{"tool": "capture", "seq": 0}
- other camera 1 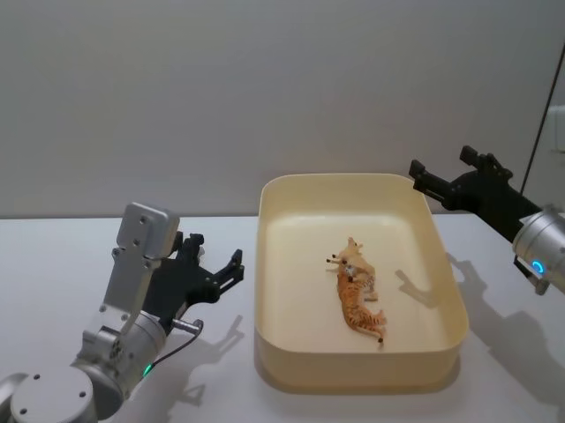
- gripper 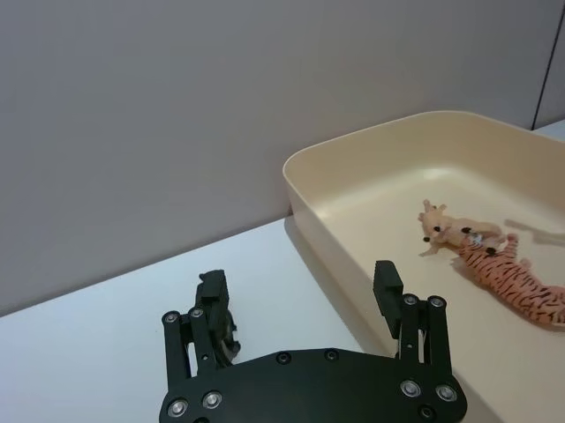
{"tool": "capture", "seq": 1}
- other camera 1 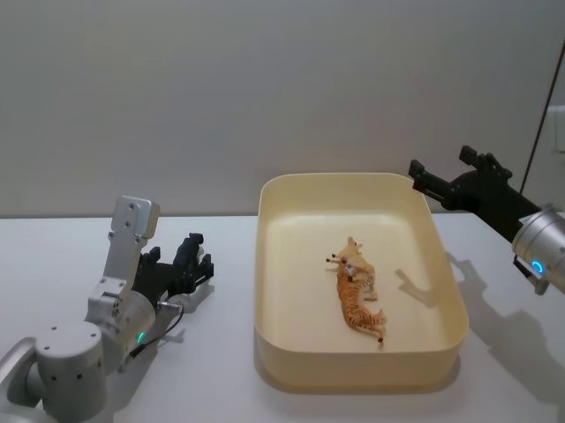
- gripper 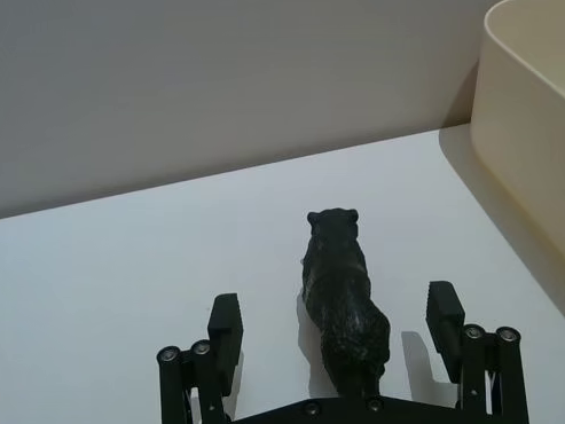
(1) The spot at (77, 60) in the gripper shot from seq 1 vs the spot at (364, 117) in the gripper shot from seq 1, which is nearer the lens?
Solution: The spot at (77, 60) in the gripper shot from seq 1
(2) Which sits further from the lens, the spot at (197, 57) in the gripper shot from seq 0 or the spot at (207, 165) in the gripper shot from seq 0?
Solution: The spot at (207, 165) in the gripper shot from seq 0
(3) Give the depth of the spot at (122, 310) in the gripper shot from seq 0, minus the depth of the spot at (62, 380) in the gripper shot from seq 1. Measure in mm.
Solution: 106 mm
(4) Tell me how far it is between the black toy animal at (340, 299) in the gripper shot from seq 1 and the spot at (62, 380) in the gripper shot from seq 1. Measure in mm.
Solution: About 127 mm
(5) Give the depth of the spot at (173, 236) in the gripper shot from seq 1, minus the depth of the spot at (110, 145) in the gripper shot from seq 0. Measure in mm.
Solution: -45 mm
